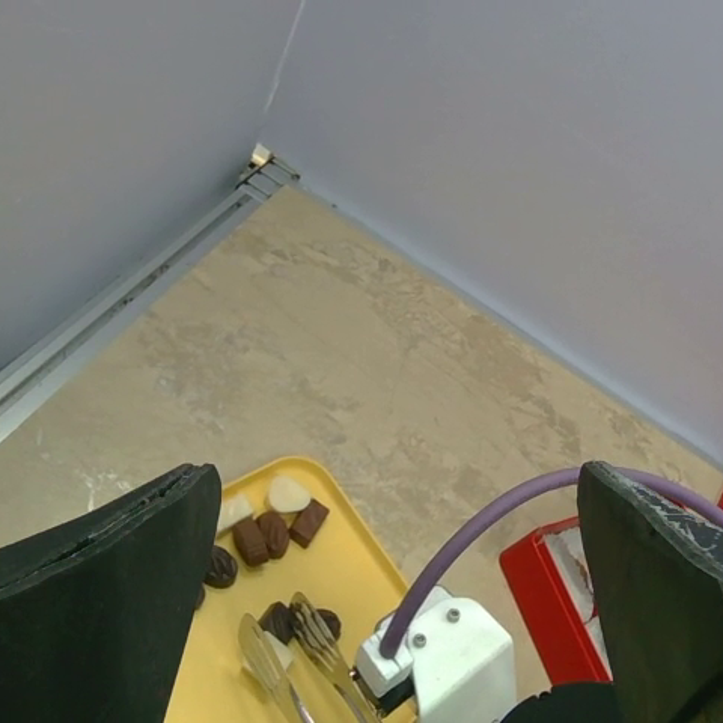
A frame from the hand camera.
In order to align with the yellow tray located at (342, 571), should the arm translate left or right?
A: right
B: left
B
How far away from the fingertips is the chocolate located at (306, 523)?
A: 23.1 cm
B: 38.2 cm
B
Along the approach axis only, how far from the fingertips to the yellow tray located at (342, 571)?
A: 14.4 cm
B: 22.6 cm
A
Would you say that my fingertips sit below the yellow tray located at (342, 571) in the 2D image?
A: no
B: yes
A
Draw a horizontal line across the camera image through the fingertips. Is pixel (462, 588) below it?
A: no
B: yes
B
